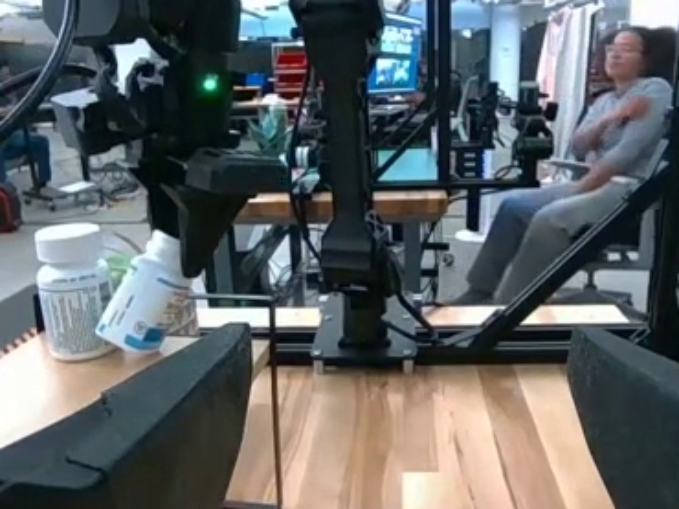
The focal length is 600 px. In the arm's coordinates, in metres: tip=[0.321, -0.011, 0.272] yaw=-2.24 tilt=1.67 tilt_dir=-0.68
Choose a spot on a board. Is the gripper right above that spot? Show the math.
Board: at (13, 397)
Going straight down, the gripper lands: below the image
Offset right in the image: about -0.251 m
Offset up in the image: about 0.253 m
Image right, in the arm's axes = (cos(yaw), sin(yaw)) = (cos(-2.24), sin(-2.24)) = (-0.620, -0.784)
Image up, in the arm's axes = (-sin(yaw), cos(yaw)) = (0.784, -0.620)
Move = offset right * image right + offset up * image up = -0.251 * (-0.620, -0.784) + 0.253 * (0.784, -0.620) = (0.354, 0.040) m
New position = tip + move = (0.321, -0.011) + (0.354, 0.040) = (0.675, 0.029) m
Length of the move = sqrt(0.354^2 + 0.040^2) = 0.356 m
Lined up (within 0.02 m)? 0.356 >= 0.02, so no
